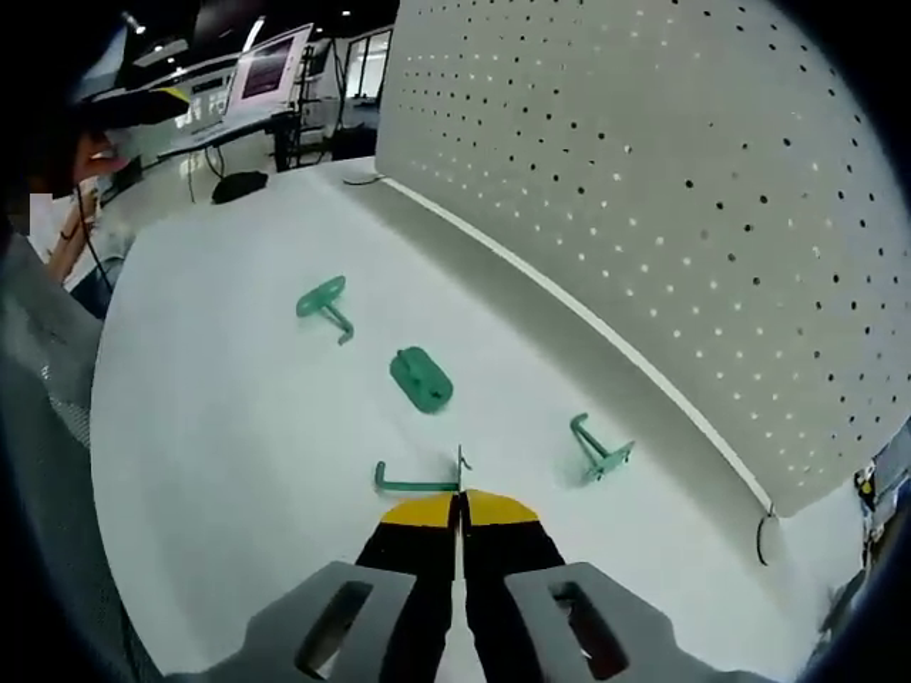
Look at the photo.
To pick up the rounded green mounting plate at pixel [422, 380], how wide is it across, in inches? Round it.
1 inch.

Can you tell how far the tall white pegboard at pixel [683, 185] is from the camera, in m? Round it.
0.14 meters.

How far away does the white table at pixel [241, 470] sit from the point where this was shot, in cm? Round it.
12 centimeters.

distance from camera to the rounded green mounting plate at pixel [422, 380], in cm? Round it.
17 centimeters.

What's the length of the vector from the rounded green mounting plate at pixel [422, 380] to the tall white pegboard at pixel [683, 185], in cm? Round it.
22 centimeters.

